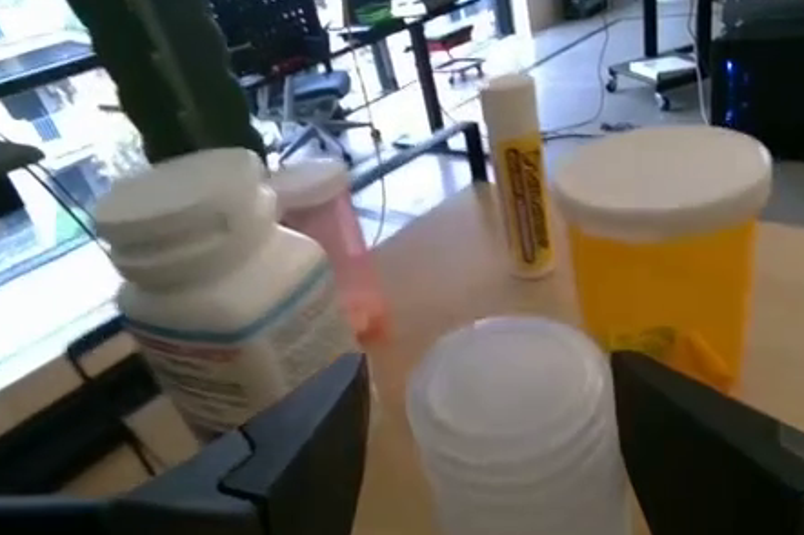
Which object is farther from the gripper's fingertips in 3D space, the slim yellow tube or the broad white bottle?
the slim yellow tube

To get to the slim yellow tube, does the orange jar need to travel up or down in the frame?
up

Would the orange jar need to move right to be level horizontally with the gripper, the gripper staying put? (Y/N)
N

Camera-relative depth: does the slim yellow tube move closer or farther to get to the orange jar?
closer

